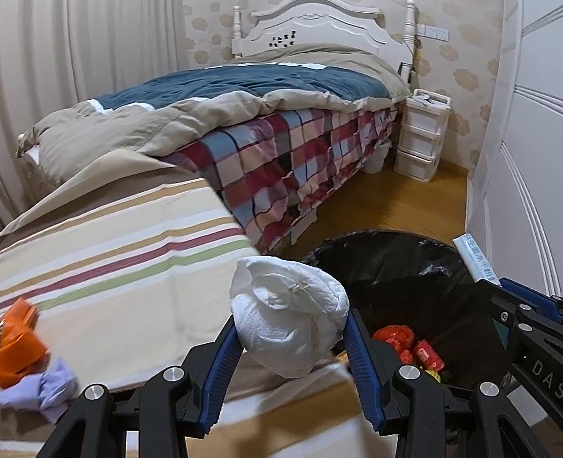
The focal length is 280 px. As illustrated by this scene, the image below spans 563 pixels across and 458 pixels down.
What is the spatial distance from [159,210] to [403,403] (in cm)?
28.6

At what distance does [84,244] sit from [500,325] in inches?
14.02

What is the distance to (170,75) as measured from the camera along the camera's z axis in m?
1.589

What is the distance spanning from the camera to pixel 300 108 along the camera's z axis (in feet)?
2.451

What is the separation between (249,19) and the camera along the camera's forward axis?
6.560 ft

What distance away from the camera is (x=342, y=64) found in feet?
4.716

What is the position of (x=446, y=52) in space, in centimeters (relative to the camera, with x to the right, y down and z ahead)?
(110.8, -124.7, 138.9)

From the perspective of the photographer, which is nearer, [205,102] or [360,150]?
[205,102]

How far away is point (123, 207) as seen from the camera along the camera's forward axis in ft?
0.959

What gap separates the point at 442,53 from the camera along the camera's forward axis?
55.61 inches

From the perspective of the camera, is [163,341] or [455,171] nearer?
[163,341]

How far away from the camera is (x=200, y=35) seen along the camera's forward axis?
207.4cm

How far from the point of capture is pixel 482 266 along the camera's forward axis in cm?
14.6

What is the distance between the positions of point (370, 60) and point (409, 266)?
63.59 inches

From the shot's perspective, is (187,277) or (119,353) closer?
(119,353)

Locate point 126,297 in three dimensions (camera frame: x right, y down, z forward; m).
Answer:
(-0.121, 0.051, 0.189)

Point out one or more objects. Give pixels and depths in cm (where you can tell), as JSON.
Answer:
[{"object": "white tissue wad", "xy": [287, 314], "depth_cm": 10.4}, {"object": "orange wrapper", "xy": [12, 350]}]

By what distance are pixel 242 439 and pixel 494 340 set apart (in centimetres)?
29.4
